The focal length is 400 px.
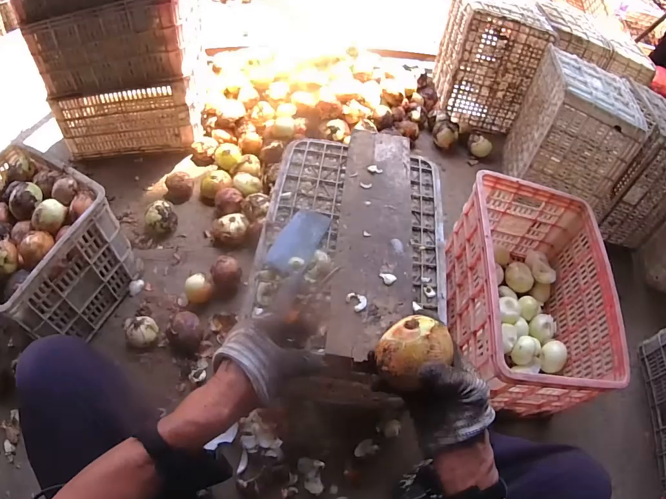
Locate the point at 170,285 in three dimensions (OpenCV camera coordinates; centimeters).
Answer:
(-39.7, 8.9, 91.4)

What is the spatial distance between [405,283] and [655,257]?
1.118 metres

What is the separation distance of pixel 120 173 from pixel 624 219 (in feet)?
5.327

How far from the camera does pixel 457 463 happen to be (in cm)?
33.6

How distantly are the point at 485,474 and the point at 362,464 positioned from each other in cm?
48.1

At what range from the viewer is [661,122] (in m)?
0.794

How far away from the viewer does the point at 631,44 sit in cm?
112.3

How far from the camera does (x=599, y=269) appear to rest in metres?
0.773

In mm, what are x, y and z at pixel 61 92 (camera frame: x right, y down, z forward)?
(-788, -472, 904)

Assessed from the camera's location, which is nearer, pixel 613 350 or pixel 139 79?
pixel 613 350

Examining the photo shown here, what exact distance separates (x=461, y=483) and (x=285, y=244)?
0.480 meters

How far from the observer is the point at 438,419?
339 mm

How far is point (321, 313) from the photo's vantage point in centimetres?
62.6

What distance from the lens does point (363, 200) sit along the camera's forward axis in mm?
756

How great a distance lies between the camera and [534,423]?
80.7 centimetres

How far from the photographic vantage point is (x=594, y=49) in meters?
1.081

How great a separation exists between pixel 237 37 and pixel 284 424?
1630 millimetres

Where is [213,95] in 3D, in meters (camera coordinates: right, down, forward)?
(-0.384, -0.505, 1.189)

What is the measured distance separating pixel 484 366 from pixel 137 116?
1126 mm
